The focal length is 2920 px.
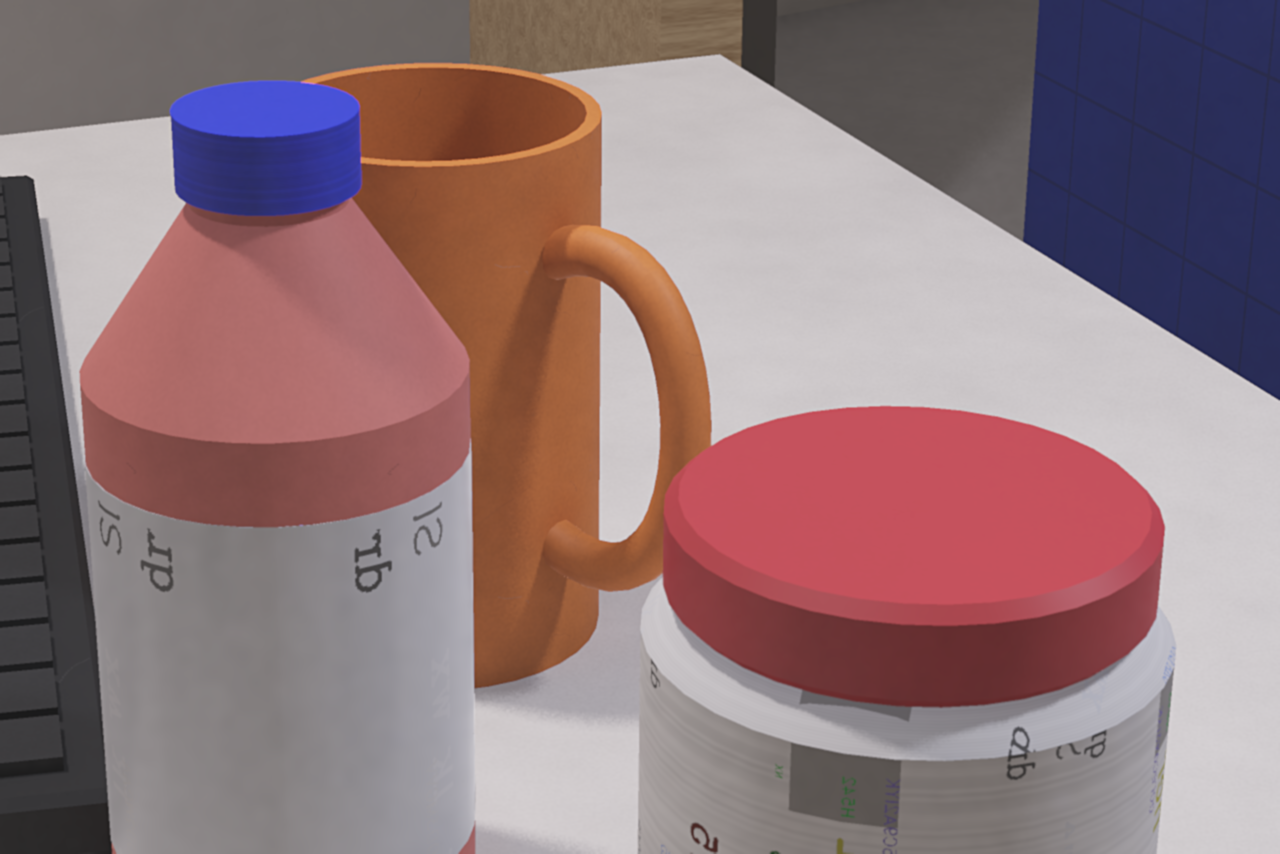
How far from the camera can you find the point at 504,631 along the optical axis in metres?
0.591

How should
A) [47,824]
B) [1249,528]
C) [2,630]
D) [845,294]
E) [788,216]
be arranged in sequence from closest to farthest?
1. [47,824]
2. [2,630]
3. [1249,528]
4. [845,294]
5. [788,216]

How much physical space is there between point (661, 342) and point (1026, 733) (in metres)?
0.186

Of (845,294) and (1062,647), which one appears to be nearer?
(1062,647)

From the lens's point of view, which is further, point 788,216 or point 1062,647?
point 788,216

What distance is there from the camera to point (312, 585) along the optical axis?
1.527ft

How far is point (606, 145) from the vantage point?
3.022 feet

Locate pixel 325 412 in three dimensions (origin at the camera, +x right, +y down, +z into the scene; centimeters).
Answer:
(-4.9, -0.2, 45.7)

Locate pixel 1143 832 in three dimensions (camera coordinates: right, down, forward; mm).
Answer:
(69, 56, 402)

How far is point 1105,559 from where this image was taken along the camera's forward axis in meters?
0.386

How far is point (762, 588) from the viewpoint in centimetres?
38.0

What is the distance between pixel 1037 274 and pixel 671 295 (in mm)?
287

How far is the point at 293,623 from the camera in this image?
0.467 meters

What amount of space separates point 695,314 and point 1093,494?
0.388 meters

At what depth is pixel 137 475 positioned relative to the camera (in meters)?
0.464

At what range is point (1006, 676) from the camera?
0.377m

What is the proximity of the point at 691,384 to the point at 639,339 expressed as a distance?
0.715 ft
